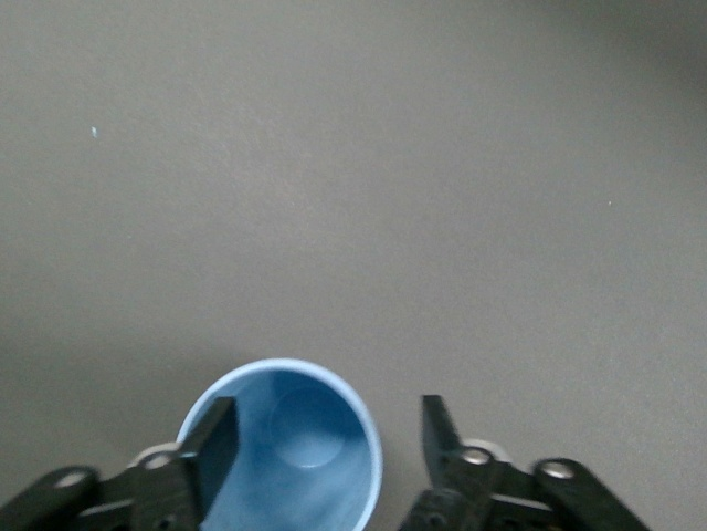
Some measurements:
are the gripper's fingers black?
yes, the gripper's fingers are black.

How far back from the lens is the cup at (298, 444)?
24.0 cm

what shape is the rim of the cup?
the rim is round.

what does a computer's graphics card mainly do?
it mainly handles drawing images and video for the screen.

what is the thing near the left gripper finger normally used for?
it's a cup, so it's normally used for holding drinks.

